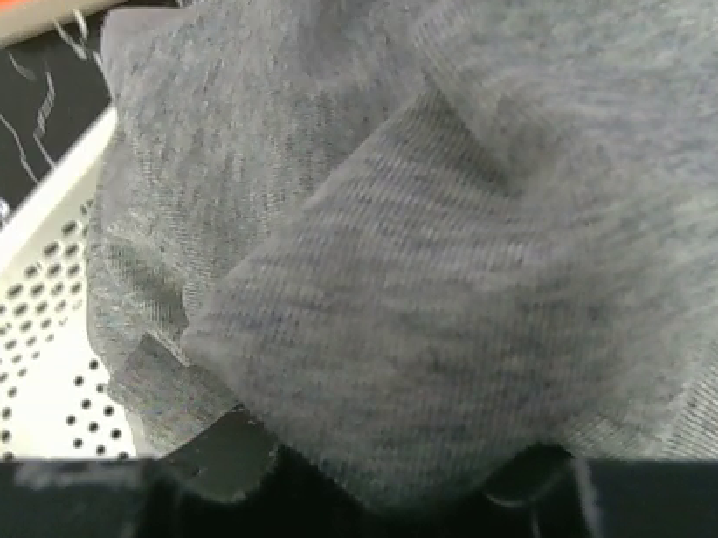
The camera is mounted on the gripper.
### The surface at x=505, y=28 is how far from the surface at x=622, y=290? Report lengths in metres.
Looks like 0.037 metres.

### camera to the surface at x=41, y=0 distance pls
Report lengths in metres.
Around 0.320 metres.

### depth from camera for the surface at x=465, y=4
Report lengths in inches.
Maybe 3.5 inches.

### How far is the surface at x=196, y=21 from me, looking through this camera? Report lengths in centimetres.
Close to 12.2 centimetres.

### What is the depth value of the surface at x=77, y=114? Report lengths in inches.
That's 13.6 inches.

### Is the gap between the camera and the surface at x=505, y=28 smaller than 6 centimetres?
No

